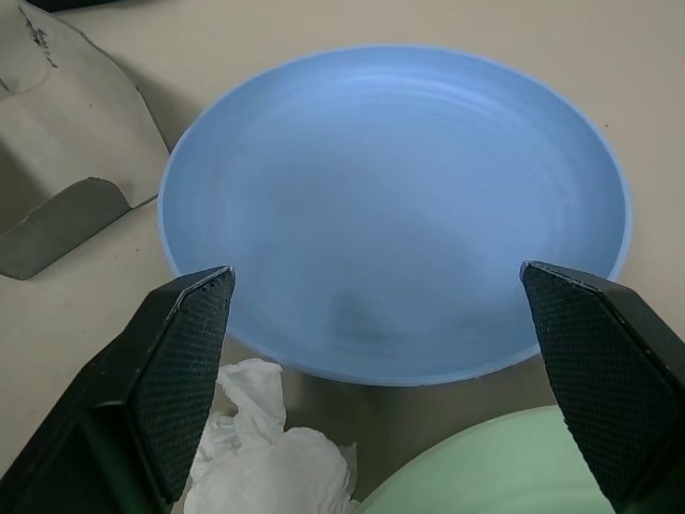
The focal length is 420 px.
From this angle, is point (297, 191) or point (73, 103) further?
point (73, 103)

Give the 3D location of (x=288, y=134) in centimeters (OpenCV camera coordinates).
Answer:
(-2.8, -6.6, 23.0)

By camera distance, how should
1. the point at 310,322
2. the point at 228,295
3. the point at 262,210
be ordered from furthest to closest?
1. the point at 262,210
2. the point at 310,322
3. the point at 228,295

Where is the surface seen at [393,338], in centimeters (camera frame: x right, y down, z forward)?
(2.0, 3.0, 15.4)

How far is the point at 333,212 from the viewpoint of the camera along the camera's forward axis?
0.653 ft

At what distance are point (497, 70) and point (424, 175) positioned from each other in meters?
0.070

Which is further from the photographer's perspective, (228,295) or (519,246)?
(519,246)

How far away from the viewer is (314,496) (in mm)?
113

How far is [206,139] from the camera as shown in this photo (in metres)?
0.204

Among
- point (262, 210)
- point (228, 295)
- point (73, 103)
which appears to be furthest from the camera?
point (73, 103)

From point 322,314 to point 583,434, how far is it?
102mm

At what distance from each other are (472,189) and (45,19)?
0.826ft

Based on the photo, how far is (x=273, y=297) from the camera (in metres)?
0.168

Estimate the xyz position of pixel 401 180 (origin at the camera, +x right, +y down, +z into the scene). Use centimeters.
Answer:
(3.1, -3.8, 21.1)

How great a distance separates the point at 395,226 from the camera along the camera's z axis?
0.193m

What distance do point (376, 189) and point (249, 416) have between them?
12.7cm

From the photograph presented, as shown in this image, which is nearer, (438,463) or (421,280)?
(438,463)

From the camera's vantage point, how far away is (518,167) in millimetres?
210

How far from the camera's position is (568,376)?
3.19 inches

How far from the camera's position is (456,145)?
22.4 centimetres

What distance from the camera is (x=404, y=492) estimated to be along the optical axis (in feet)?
0.369

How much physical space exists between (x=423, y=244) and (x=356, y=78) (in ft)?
0.377

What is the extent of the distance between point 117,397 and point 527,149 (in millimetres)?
213
